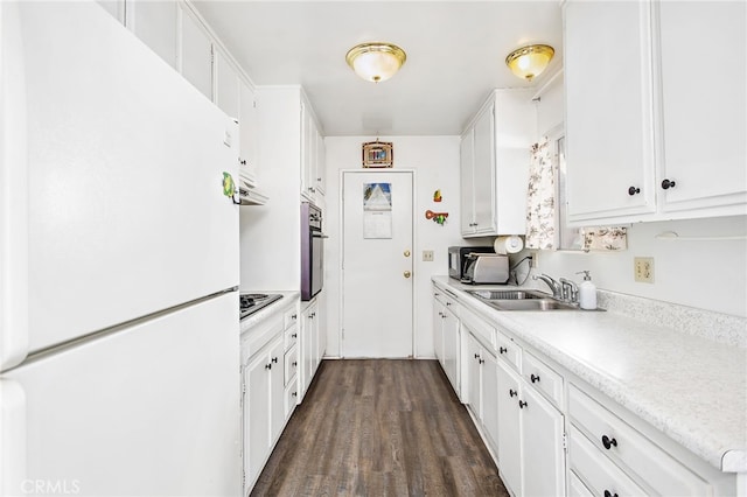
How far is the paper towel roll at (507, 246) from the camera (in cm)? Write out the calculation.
Endpoints: (493, 245), (524, 243)
Actual span ≈ 25.1 cm
Span in pixels = √((524 - 493)² + (245 - 243)²) = 31 px
Focal length ≈ 350 px
Distance = focal length · actual span / span in pixels = 350 · 25.1 / 31 = 283.4 cm
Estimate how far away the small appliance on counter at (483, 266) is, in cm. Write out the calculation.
Endpoints: (463, 269), (510, 269)
Actual span ≈ 38.0 cm
Span in pixels = 510 - 463 = 47 px
Distance = focal length · actual span / span in pixels = 350 · 38.0 / 47 = 283.0 cm
